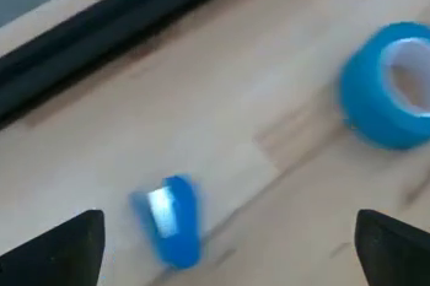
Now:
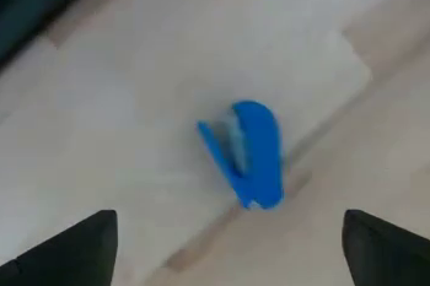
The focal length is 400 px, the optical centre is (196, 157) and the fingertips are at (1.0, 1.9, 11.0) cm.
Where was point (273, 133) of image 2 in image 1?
[192, 200]
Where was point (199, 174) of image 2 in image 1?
[131, 240]
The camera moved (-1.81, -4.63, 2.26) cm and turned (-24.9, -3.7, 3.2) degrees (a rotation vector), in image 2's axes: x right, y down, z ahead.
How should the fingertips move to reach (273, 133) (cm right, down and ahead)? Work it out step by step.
Same point in image 1: (192, 200)
Lens distortion: small
Corrected for the turn = (192, 200) rotated by (24.9, 3.7, -3.2) degrees = (216, 20)
Shift in y = 20 - 133 = -113 px
Pixels from centre = 20 - 157 = -137 px
Depth = (focal length · move down - pixels from centre · move ahead) / shift = (400 · (-4.63) - (-137) · 2.26) / (-113) = (-1852 - (-309.62)) / (-113) = -1542.38 / (-113) = 13.6 cm
Right of the camera = (x - centre x) · depth / focal length = (273 - 196) · 13.6 / 400 = 2.6 cm
Down from the camera = (y - centre y) · depth / focal length = (133 - 157) · 13.6 / 400 = -0.8 cm
From the fingertips = (right, down, depth) - fingertips = (2.6, -0.8, 13.6) - (1.0, 1.9, 11.0) = (1.6, -2.7, 2.6) cm
Between the fingers? no
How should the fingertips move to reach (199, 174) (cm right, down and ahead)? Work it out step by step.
Same point in image 1: (131, 240)
Lens distortion: small
Corrected for the turn = (131, 240) rotated by (24.9, 3.7, -3.2) degrees = (157, 66)
Shift in y = 66 - 174 = -108 px
Pixels from centre = 66 - 157 = -91 px
Depth = (focal length · move down - pixels from centre · move ahead) / shift = (400 · (-4.63) - (-91) · 2.26) / (-108) = (-1852 - (-205.66)) / (-108) = -1646.34 / (-108) = 15.2 cm
Right of the camera = (x - centre x) · depth / focal length = (199 - 196) · 15.2 / 400 = 0.1 cm
Down from the camera = (y - centre y) · depth / focal length = (174 - 157) · 15.2 / 400 = 0.6 cm
From the fingertips = (right, down, depth) - fingertips = (0.1, 0.6, 15.2) - (1.0, 1.9, 11.0) = (-0.9, -1.3, 4.2) cm
Between the fingers? no
